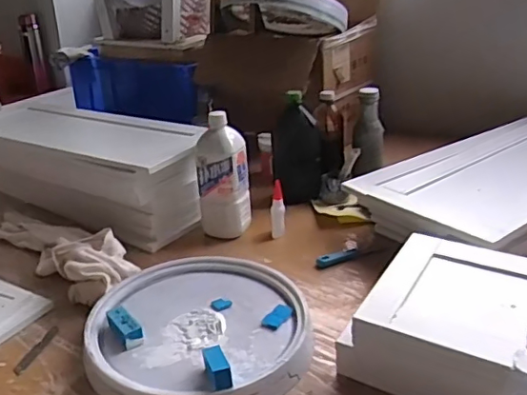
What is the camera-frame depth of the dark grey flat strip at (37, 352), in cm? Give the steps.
Edge pixels: (58, 327), (14, 373)
Actual size across the view ≈ 8.7 cm
Size in the image = √((58 - 14)² + (373 - 327)²) = 64 px
Focal length ≈ 560 px
Distance from the camera = focal length · actual size / size in the image = 560 · 8.7 / 64 = 76.1 cm
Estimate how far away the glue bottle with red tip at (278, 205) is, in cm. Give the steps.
Edge pixels: (277, 179), (277, 238)
Actual size across the view ≈ 10.7 cm
Size in the image = 238 - 179 = 59 px
Distance from the camera = focal length · actual size / size in the image = 560 · 10.7 / 59 = 101.6 cm
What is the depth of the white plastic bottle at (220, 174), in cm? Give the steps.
Edge pixels: (216, 110), (229, 239)
Actual size across the view ≈ 23.8 cm
Size in the image = √((229 - 216)² + (239 - 110)²) = 130 px
Distance from the camera = focal length · actual size / size in the image = 560 · 23.8 / 130 = 102.5 cm
